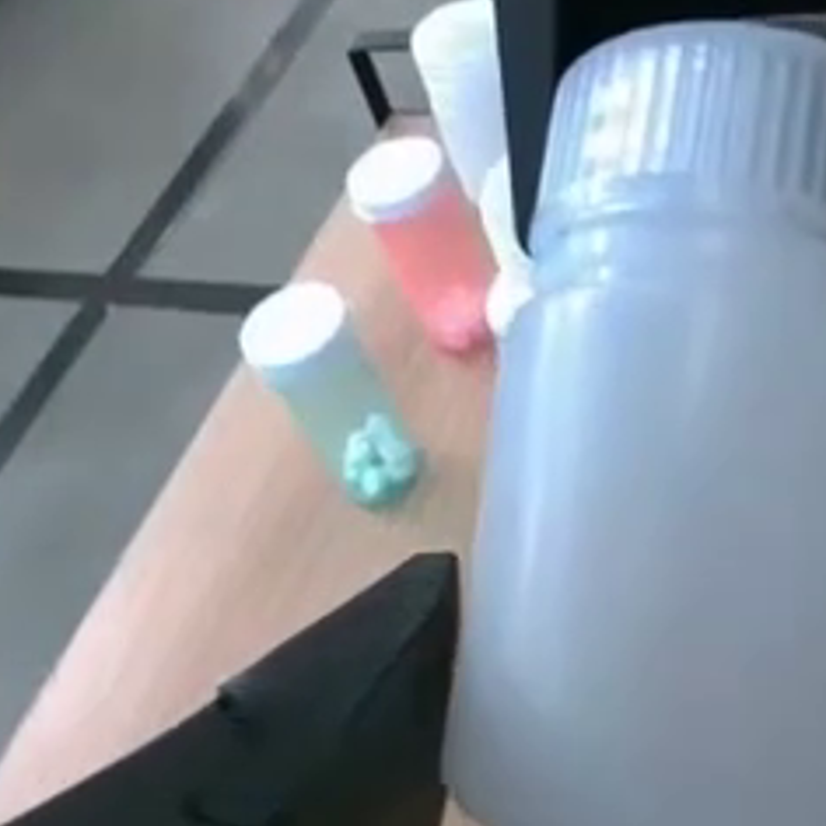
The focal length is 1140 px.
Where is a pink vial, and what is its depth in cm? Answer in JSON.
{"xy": [404, 197], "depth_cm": 29.4}
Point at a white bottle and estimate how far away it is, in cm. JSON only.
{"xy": [666, 684], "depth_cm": 8.6}
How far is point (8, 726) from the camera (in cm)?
149.3
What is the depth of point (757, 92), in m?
0.094
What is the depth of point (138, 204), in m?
2.187
